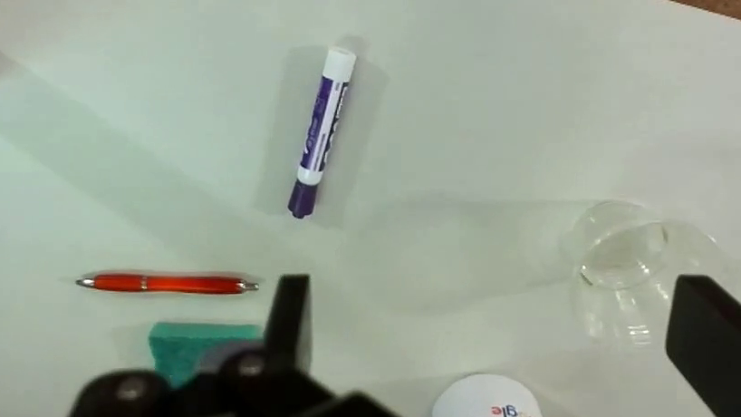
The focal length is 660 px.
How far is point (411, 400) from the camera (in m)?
0.543
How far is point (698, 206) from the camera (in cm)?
46.9
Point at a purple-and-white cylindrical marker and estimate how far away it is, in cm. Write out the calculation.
Location: (340, 58)
Endpoints: (296, 216), (344, 49)
Apparent size = √((344 - 296)² + (216 - 49)²) = 174 px
Real size ≈ 11.7 cm
Distance = focal length × real size / apparent size = 660 × 11.7 / 174 = 44.4 cm
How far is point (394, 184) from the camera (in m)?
0.464
